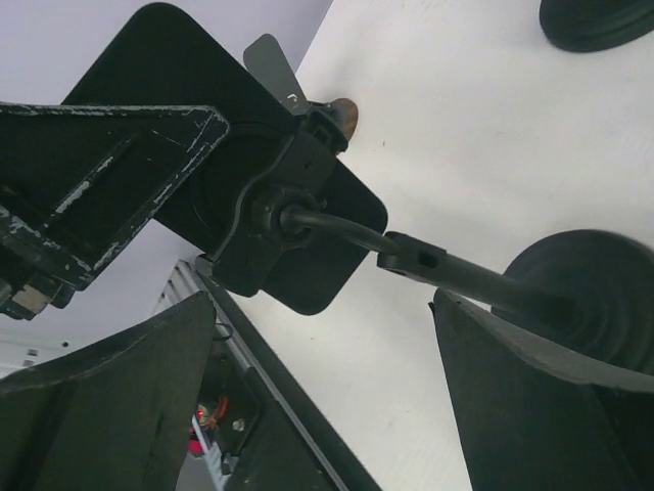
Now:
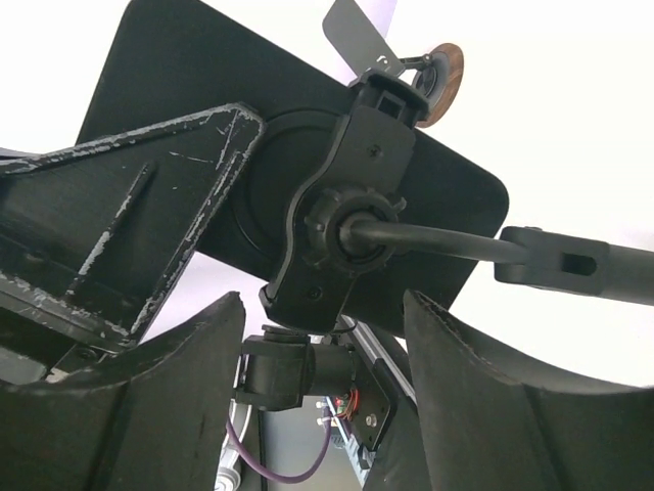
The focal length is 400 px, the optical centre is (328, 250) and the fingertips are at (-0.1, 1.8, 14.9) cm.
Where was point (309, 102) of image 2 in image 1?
[264, 119]
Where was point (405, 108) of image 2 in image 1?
[331, 140]
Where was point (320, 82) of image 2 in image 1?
[274, 107]
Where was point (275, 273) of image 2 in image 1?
[218, 242]
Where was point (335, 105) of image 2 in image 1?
[282, 126]
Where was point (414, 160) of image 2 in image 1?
[331, 176]
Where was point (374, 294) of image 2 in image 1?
[286, 273]
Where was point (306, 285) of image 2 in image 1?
[244, 252]
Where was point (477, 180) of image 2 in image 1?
[368, 198]
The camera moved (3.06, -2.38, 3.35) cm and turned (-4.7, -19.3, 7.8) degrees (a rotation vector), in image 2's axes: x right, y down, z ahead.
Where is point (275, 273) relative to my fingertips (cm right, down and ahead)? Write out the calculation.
In image 1: (218, 242)
Lens distortion: small
With the camera's turn undone = (218, 242) rotated by (4.7, 19.3, -7.8) degrees = (353, 215)
Shift in x = 353 - 275 = 78 px
Pixels from centre = 353 - 328 = 25 px
Depth = (focal length * move right - pixels from centre * move ahead) / shift = (400 * 3.06 - 25 * 3.35) / 78 = (1224 - 83.75) / 78 = 1140.25 / 78 = 14.6 cm
Right of the camera = (x - centre x) * depth / focal length = (275 - 328) * 14.6 / 400 = -1.9 cm
Down from the camera = (y - centre y) * depth / focal length = (273 - 250) * 14.6 / 400 = 0.8 cm
Offset = (right, down, depth) - fingertips = (-1.9, 0.8, 14.6) - (-0.1, 1.8, 14.9) = (-1.8, -1.0, -0.3) cm
Between the fingers? yes
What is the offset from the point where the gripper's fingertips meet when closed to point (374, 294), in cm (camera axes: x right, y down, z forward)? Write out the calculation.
In image 1: (286, 273)
Lens distortion: small
With the camera's turn undone = (286, 273) rotated by (4.7, 19.3, -7.8) degrees = (424, 236)
Shift in y = 236 - 294 = -58 px
Pixels from centre = 236 - 250 = -14 px
Depth = (focal length * move down - pixels from centre * move ahead) / shift = (400 * (-2.38) - (-14) * 3.35) / (-58) = (-952 - (-46.9)) / (-58) = -905.1 / (-58) = 15.6 cm
Right of the camera = (x - centre x) * depth / focal length = (374 - 328) * 15.6 / 400 = 1.8 cm
Down from the camera = (y - centre y) * depth / focal length = (294 - 250) * 15.6 / 400 = 1.7 cm
Offset = (right, down, depth) - fingertips = (1.8, 1.7, 15.6) - (-0.1, 1.8, 14.9) = (1.9, -0.1, 0.7) cm
Between the fingers? yes
